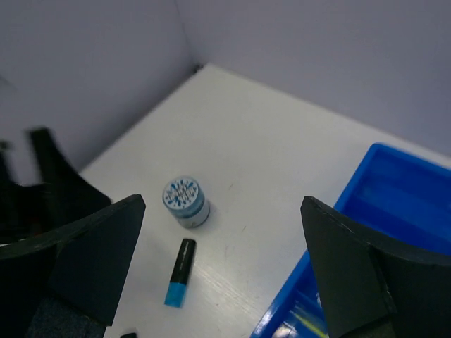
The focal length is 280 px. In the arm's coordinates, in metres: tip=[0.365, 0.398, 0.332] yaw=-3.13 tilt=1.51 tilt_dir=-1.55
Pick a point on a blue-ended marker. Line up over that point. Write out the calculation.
Blue-ended marker: at (185, 257)
Going straight down, the gripper lands at: (266, 307)
Gap right in the image ≈ -0.123 m
Gap up in the image ≈ 0.074 m
Image right, in the arm's axes = (cos(yaw), sin(yaw)) = (cos(-3.13), sin(-3.13)) = (-1.000, -0.012)
Image up, in the arm's axes = (-sin(yaw), cos(yaw)) = (0.012, -1.000)
Move = gap right * image right + gap up * image up = -0.123 * (-1.000, -0.012) + 0.074 * (0.012, -1.000) = (0.124, -0.073) m
Target = tip + move = (0.365, 0.398) + (0.124, -0.073) = (0.489, 0.325) m
Distance to move = sqrt(0.124^2 + (-0.073)^2) = 0.144 m
Lined up before the move (within 0.02 m)? 0.144 >= 0.02, so no
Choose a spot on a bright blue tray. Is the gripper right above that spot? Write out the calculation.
Bright blue tray: at (397, 193)
Going straight down, the gripper lands at: (266, 307)
Gap right in the image ≈ 0.228 m
Gap up in the image ≈ 0.165 m
Image right, in the arm's axes = (cos(yaw), sin(yaw)) = (cos(-3.13), sin(-3.13)) = (-1.000, -0.012)
Image up, in the arm's axes = (-sin(yaw), cos(yaw)) = (0.012, -1.000)
Move = gap right * image right + gap up * image up = 0.228 * (-1.000, -0.012) + 0.165 * (0.012, -1.000) = (-0.226, -0.168) m
Target = tip + move = (0.365, 0.398) + (-0.226, -0.168) = (0.139, 0.230) m
Distance to move = sqrt((-0.226)^2 + (-0.168)^2) = 0.282 m
Lined up (within 0.02 m)? 0.282 >= 0.02, so no
